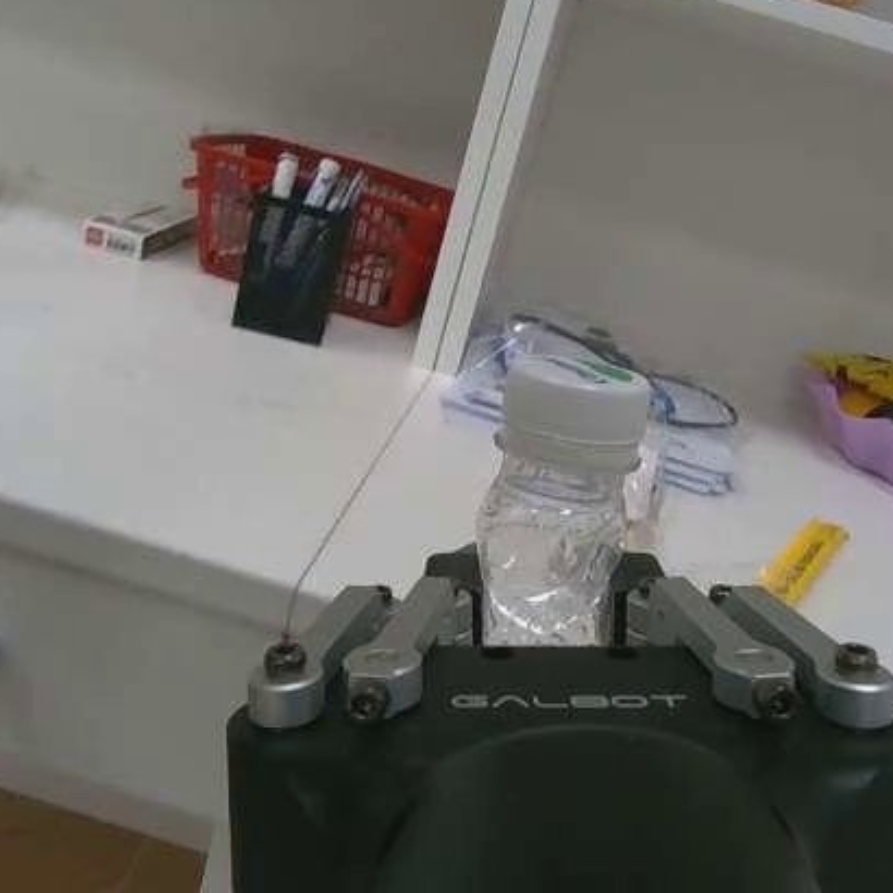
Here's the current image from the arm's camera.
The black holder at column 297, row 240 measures 6.9 cm across.
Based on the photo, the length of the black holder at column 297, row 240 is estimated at 10.1 cm.
